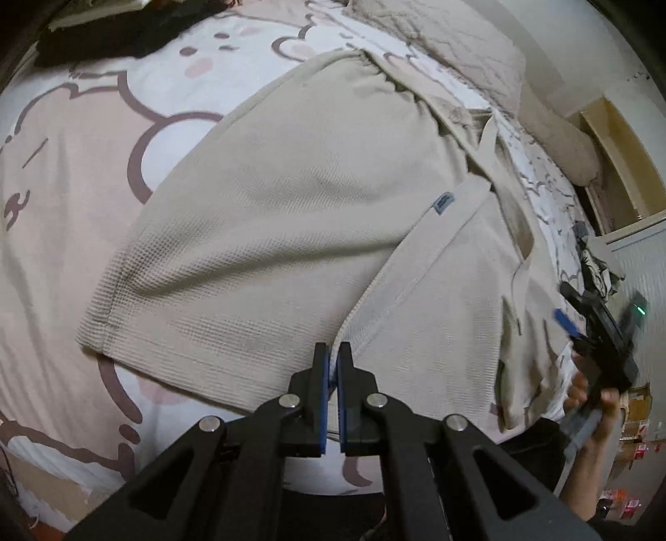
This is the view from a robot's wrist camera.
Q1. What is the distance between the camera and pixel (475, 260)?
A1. Roughly 255 mm from the viewpoint.

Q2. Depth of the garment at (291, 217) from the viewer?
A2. 168 mm or so.

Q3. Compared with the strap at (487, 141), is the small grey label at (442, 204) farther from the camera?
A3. No.

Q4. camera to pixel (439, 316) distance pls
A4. Roughly 215 mm from the viewpoint.

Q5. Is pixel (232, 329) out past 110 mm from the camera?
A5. Yes.

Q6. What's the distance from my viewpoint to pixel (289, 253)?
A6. Looks like 159 mm.

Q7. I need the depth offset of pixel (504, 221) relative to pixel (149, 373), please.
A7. 195 mm farther.

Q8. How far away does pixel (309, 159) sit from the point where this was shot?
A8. Pixel (309, 159) sits about 189 mm away.

